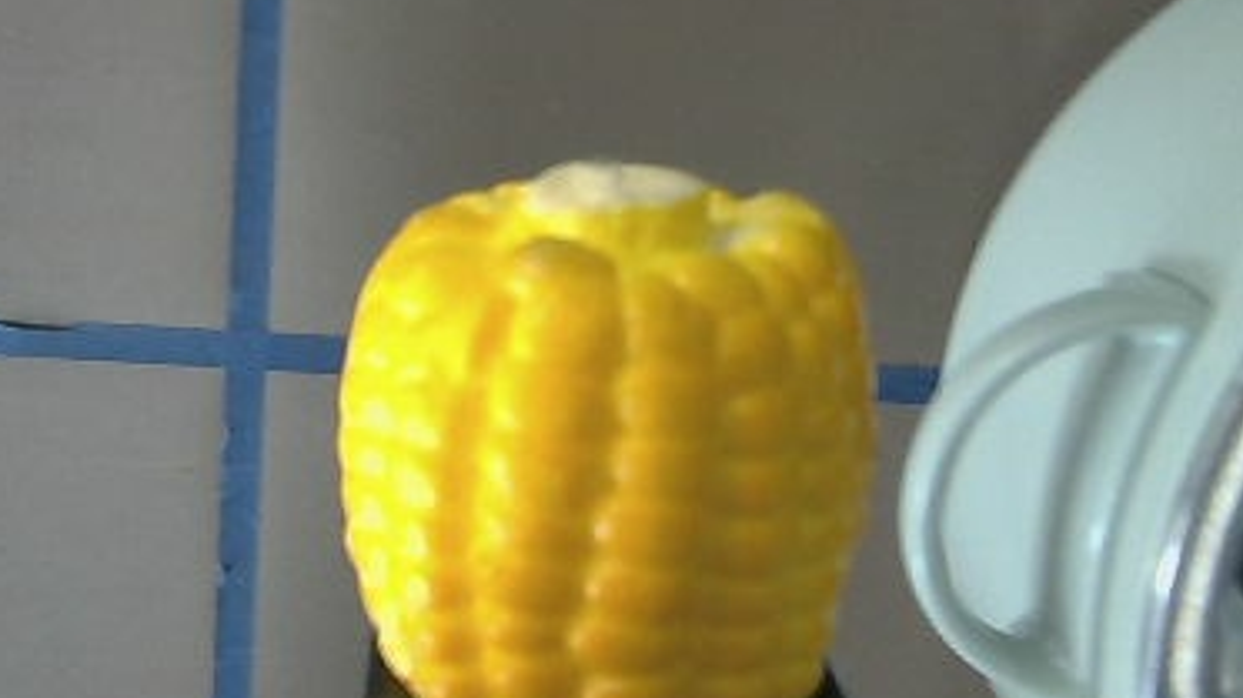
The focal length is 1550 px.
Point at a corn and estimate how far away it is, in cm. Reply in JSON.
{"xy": [613, 425], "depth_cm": 11.9}
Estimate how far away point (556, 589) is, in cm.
12.1
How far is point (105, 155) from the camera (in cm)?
36.1
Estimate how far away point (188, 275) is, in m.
0.367
